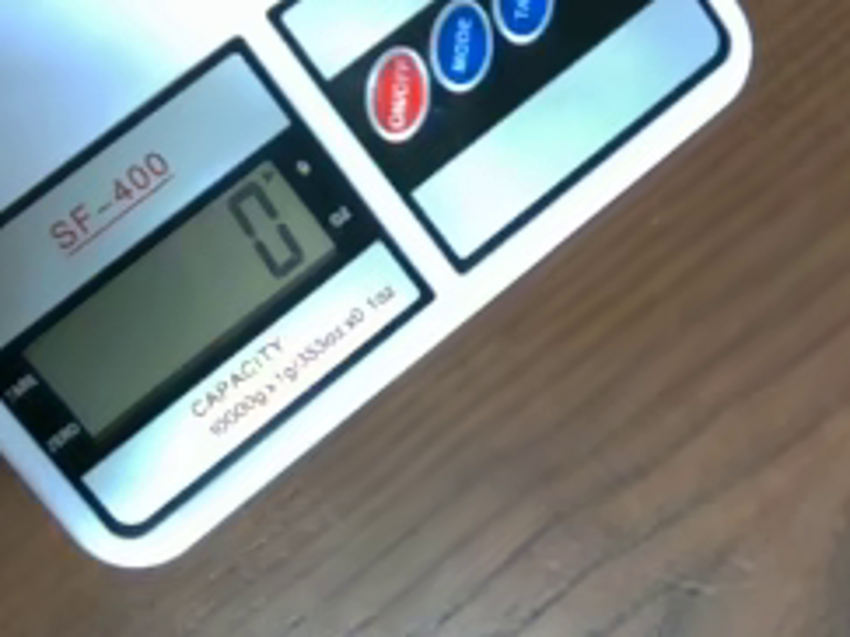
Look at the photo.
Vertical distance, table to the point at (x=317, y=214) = 1.8 cm
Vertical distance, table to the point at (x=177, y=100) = 2.1 cm
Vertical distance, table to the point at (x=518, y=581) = 0.0 cm
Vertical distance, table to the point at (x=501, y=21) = 1.9 cm
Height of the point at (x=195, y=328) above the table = 1.8 cm
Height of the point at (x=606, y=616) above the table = 0.0 cm
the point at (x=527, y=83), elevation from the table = 1.8 cm
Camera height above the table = 20.8 cm
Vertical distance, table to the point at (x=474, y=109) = 1.8 cm
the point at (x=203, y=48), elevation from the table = 2.2 cm
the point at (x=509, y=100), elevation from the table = 1.8 cm
